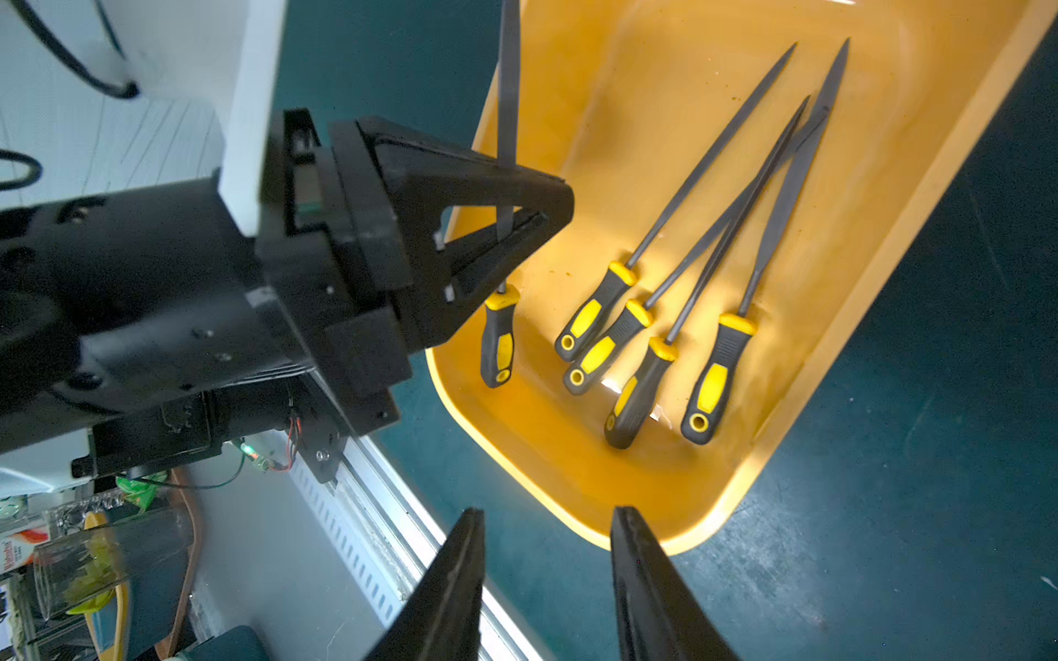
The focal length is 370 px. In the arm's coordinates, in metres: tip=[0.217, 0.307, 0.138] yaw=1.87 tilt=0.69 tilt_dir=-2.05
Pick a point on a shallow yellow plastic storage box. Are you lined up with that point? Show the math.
Shallow yellow plastic storage box: at (641, 76)
Spot straight below the gripper: (650, 427)
Error right in the picture ≈ -0.004 m
Error up in the picture ≈ 0.179 m
Picture right, in the arm's axes = (cos(yaw), sin(yaw)) = (cos(1.87), sin(1.87)) = (-0.295, 0.956)
Picture up, in the arm's axes = (-sin(yaw), cos(yaw)) = (-0.956, -0.295)
Move = error right × picture right + error up × picture up = -0.004 × (-0.295, 0.956) + 0.179 × (-0.956, -0.295) = (-0.170, -0.057) m
Goal = tip + move = (0.217, 0.307) + (-0.170, -0.057) = (0.047, 0.250) m
Distance to move = √((-0.170)² + (-0.057)²) = 0.179 m
Lined up (within 0.02 m)? 0.179 ≥ 0.02, so no
